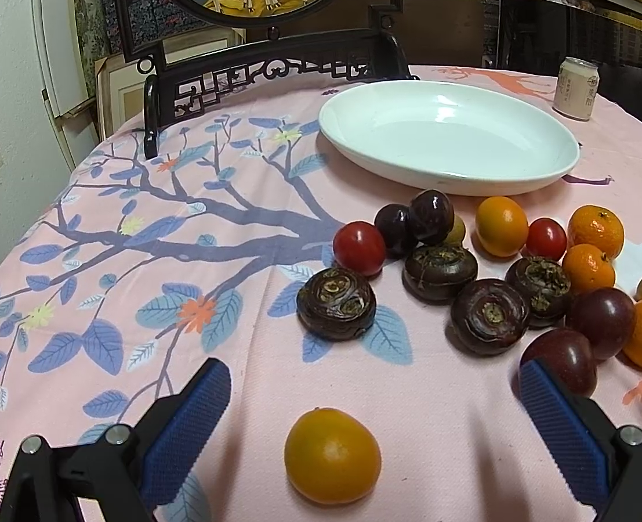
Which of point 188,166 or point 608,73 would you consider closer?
point 188,166

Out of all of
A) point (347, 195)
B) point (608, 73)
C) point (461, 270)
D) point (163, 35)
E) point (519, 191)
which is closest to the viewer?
point (461, 270)

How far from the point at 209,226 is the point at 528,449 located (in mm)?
253

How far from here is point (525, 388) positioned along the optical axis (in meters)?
0.099

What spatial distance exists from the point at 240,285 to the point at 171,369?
0.067 metres

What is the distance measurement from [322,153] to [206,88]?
246mm

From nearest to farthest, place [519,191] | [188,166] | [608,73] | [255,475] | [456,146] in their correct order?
1. [255,475]
2. [519,191]
3. [456,146]
4. [188,166]
5. [608,73]

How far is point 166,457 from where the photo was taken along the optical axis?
0.072m

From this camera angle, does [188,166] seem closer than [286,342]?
No

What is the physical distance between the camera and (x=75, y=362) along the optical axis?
0.182 meters

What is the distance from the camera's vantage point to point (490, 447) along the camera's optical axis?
0.127 metres

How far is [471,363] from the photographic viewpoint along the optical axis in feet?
0.528

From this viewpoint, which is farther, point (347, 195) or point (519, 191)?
point (347, 195)

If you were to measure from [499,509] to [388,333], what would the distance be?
0.105 m

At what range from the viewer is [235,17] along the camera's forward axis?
14.92 inches

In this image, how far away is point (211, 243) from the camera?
0.251m

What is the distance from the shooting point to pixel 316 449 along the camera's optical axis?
11.3 cm

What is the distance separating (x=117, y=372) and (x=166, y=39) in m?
1.294

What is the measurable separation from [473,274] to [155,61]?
0.458 metres

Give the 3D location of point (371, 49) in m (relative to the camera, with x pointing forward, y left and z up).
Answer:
(0.479, -0.068, 0.326)

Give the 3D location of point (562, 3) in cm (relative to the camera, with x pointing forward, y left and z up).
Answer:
(82.1, -84.2, 96.1)

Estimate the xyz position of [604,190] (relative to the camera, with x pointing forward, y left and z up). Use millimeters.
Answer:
(259, -269, 69)

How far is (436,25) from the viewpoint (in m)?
0.965
